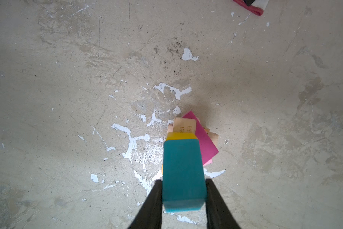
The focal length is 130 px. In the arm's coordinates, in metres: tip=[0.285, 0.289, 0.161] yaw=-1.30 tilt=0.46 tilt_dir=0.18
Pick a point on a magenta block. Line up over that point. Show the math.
Magenta block: at (206, 138)
Where the gripper would land: (181, 187)
Offset right in the image ≈ 0.033 m
Offset up in the image ≈ 0.022 m
Image right, in the arm's axes = (cos(yaw), sin(yaw)) = (cos(-1.30), sin(-1.30)) = (0.267, -0.964)
Image up, in the arm's axes = (-sin(yaw), cos(yaw)) = (0.964, 0.267)
Move = offset right · image right + offset up · image up = 0.033 · (0.267, -0.964) + 0.022 · (0.964, 0.267) = (0.030, -0.026) m
Target = tip + move = (0.285, 0.289) + (0.030, -0.026) = (0.315, 0.263) m
Distance to move = √(0.030² + (-0.026)²) = 0.040 m
Lined up to begin with (within 0.02 m)? 0.040 ≥ 0.02, so no
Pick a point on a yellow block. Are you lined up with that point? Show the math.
Yellow block: at (179, 136)
Where the gripper would land: (181, 187)
Offset right in the image ≈ -0.001 m
Offset up in the image ≈ 0.031 m
Image right, in the arm's axes = (cos(yaw), sin(yaw)) = (cos(-1.30), sin(-1.30)) = (0.267, -0.964)
Image up, in the arm's axes = (-sin(yaw), cos(yaw)) = (0.964, 0.267)
Move = offset right · image right + offset up · image up = -0.001 · (0.267, -0.964) + 0.031 · (0.964, 0.267) = (0.030, 0.009) m
Target = tip + move = (0.285, 0.289) + (0.030, 0.009) = (0.315, 0.298) m
Distance to move = √(0.030² + 0.009²) = 0.031 m
Lined up (within 0.02 m)? 0.031 ≥ 0.02, so no
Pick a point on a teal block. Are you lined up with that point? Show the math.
Teal block: at (183, 162)
Where the gripper would land: (181, 187)
Offset right in the image ≈ 0.002 m
Offset up in the image ≈ 0.017 m
Image right, in the arm's axes = (cos(yaw), sin(yaw)) = (cos(-1.30), sin(-1.30)) = (0.267, -0.964)
Image up, in the arm's axes = (-sin(yaw), cos(yaw)) = (0.964, 0.267)
Move = offset right · image right + offset up · image up = 0.002 · (0.267, -0.964) + 0.017 · (0.964, 0.267) = (0.017, 0.003) m
Target = tip + move = (0.285, 0.289) + (0.017, 0.003) = (0.302, 0.292) m
Distance to move = √(0.017² + 0.003²) = 0.017 m
Lined up (within 0.02 m)? 0.017 < 0.02, so yes
